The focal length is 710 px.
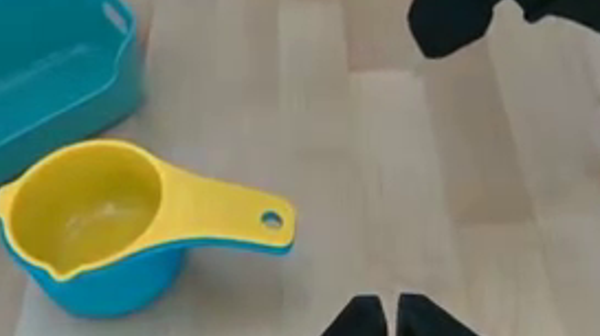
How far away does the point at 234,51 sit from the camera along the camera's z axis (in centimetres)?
50.5

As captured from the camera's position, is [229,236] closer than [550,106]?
Yes

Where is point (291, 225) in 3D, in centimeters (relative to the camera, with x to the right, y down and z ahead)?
(-0.4, 2.8, 35.1)

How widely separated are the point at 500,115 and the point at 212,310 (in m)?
0.22

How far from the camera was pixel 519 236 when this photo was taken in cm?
38.6

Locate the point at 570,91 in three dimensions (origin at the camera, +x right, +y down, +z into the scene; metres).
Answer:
(0.174, -0.049, 0.456)

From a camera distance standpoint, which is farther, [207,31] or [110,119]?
[207,31]

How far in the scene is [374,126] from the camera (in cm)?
44.8

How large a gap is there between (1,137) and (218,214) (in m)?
0.20

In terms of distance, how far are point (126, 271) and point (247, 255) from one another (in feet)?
0.24

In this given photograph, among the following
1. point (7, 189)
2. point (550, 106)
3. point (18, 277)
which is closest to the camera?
point (7, 189)

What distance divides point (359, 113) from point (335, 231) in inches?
3.68

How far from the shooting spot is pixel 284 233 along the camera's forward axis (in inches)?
13.65

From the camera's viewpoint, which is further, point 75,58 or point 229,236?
point 75,58

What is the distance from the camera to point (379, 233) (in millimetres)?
395

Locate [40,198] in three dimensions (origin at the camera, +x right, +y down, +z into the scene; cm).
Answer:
(-13.3, 1.6, 36.8)

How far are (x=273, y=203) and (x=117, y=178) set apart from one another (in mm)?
90

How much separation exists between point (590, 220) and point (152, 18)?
337 millimetres

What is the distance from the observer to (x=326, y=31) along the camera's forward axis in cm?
51.2

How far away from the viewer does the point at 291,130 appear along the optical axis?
451 millimetres

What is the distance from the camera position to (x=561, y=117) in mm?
441

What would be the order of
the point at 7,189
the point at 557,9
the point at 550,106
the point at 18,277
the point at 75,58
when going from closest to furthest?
the point at 557,9, the point at 7,189, the point at 18,277, the point at 550,106, the point at 75,58

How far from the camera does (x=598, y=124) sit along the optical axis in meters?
0.43
